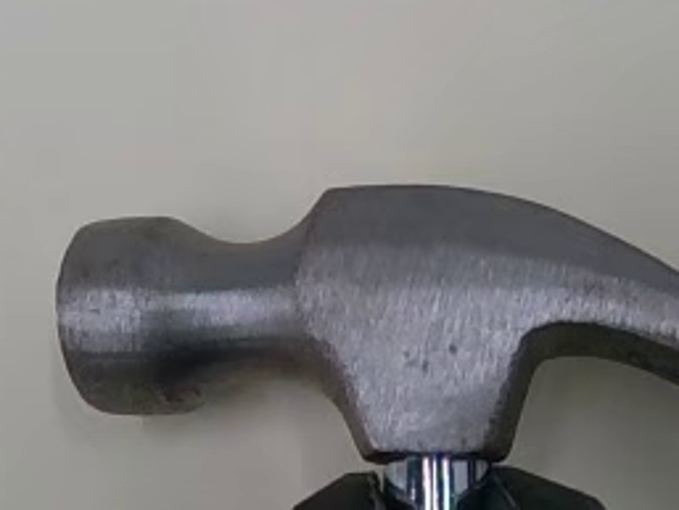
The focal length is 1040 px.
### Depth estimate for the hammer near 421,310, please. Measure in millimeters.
~95 mm

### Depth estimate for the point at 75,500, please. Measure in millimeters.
~110 mm

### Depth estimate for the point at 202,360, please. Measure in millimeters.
~103 mm

